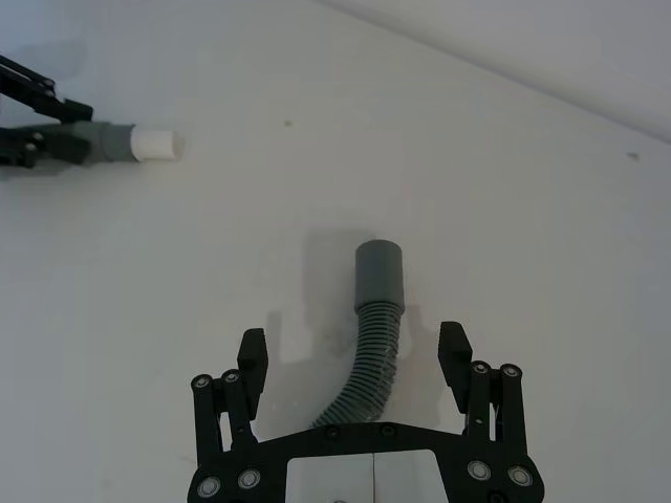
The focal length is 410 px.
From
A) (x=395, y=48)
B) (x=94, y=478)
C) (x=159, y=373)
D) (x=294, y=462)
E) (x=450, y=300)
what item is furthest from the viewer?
(x=395, y=48)

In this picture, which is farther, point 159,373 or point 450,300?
point 450,300

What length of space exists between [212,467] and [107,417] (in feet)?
0.404

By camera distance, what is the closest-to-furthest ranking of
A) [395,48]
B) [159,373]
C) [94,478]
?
[94,478], [159,373], [395,48]

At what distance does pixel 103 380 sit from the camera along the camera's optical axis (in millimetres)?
204

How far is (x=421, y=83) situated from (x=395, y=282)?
19.9cm

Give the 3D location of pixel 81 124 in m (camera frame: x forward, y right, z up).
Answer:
(0.268, -0.169, 0.084)

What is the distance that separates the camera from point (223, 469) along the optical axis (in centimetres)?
10.4

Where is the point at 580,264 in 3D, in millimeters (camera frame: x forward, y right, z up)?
(248, 147, -8)

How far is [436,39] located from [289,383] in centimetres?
32.5

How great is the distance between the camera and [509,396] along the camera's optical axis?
0.436ft

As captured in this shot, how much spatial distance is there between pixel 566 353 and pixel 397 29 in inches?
12.07

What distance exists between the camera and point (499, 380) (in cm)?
14.2

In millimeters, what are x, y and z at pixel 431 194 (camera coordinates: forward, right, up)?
(275, 63, 38)

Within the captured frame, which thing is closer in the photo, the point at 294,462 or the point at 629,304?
the point at 294,462

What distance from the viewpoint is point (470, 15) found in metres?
0.347

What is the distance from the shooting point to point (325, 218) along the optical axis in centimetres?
26.2

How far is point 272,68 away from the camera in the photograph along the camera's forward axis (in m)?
0.338

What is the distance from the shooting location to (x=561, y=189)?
279 millimetres

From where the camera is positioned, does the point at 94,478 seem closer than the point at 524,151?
Yes

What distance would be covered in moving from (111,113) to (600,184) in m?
0.357

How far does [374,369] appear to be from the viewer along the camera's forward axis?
18.8cm

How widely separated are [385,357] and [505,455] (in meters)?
0.089
